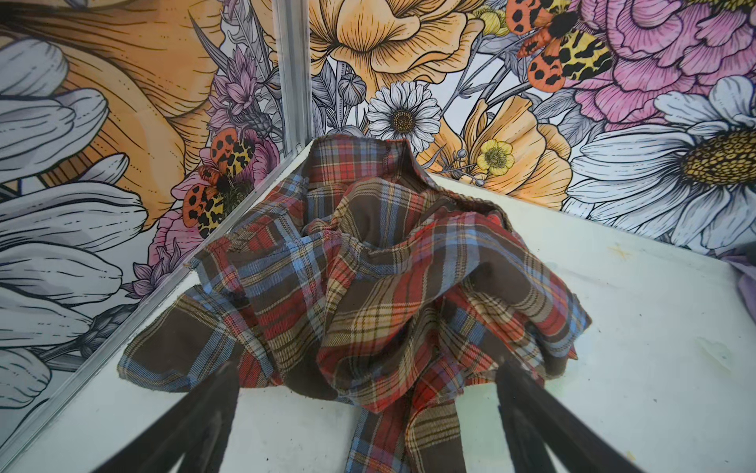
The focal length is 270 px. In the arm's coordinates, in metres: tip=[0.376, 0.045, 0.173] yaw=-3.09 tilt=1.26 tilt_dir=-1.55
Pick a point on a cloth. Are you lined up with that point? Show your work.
Cloth: at (374, 288)
Spot straight below the gripper: (343, 456)
Gap right in the image ~ 0.011 m
Gap up in the image ~ 0.072 m
Image right, in the arm's axes = (cos(yaw), sin(yaw)) = (cos(-3.09), sin(-3.09)) = (-0.999, -0.052)
Image up, in the arm's axes = (-sin(yaw), cos(yaw)) = (0.052, -0.999)
Move = gap right * image right + gap up * image up = 0.011 * (-0.999, -0.052) + 0.072 * (0.052, -0.999) = (-0.007, -0.072) m
Goal = tip + move = (0.376, 0.045) + (-0.007, -0.072) = (0.369, -0.027) m
Distance to move = sqrt((-0.007)**2 + (-0.072)**2) = 0.072 m
Lined up (within 0.02 m)? 0.072 >= 0.02, so no
